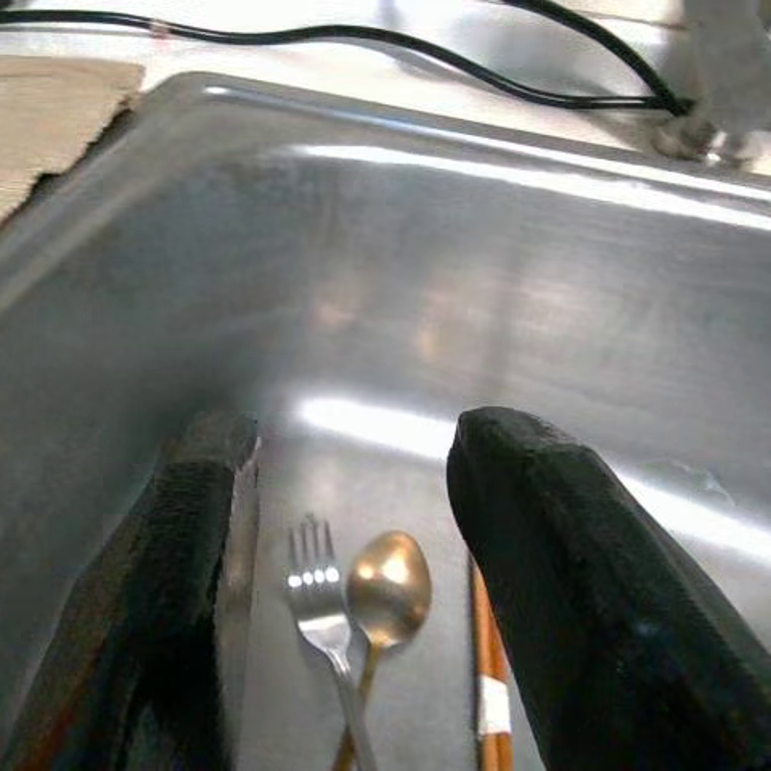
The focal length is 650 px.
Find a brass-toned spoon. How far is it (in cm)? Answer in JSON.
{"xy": [389, 587], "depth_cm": 32.9}
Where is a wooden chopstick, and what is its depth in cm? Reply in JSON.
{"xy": [489, 677], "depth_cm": 30.2}
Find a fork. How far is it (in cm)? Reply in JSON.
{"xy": [323, 603], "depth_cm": 32.2}
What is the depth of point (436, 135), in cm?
29.5
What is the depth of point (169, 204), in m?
0.265
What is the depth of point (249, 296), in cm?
31.3
